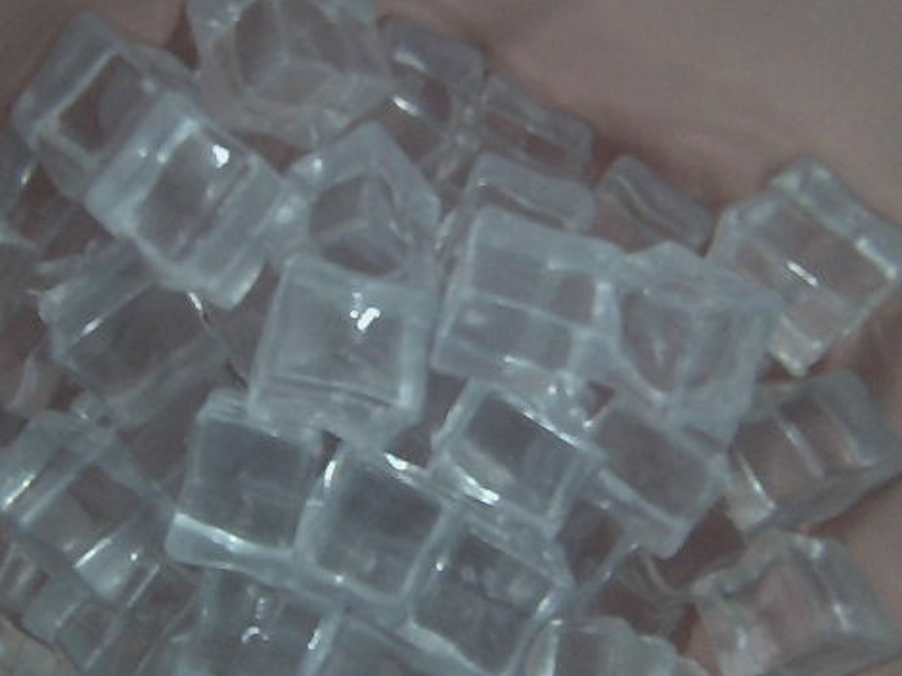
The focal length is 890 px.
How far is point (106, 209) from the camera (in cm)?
13.3
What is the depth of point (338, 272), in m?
0.136
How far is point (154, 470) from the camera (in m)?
0.141
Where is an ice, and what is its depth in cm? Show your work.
Position in the image: (797, 623)
Opposite edges: (717, 652), (865, 577)
Span in pixels = √((865 − 717)² + (652 − 577)²) = 166 px
Real span ≈ 2.8 cm
Distance = focal length × real span ÷ span in pixels = 890 × 2.8 ÷ 166 = 15.0 cm
